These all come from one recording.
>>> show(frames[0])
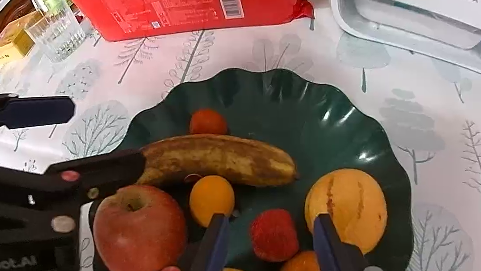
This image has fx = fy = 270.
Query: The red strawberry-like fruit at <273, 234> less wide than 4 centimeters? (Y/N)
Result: Y
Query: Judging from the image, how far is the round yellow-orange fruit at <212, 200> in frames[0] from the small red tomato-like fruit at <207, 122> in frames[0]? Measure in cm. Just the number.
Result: 6.5
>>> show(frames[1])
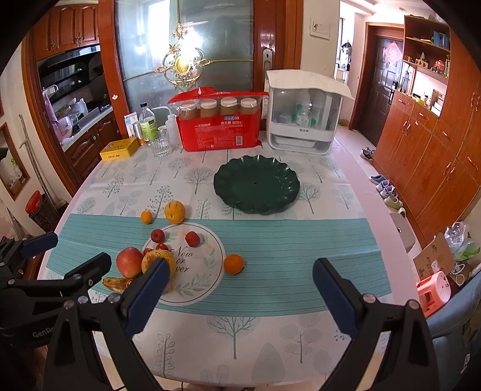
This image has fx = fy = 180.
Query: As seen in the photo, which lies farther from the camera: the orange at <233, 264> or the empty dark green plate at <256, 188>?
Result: empty dark green plate
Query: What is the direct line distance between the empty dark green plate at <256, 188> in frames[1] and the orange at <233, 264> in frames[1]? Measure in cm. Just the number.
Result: 23.9
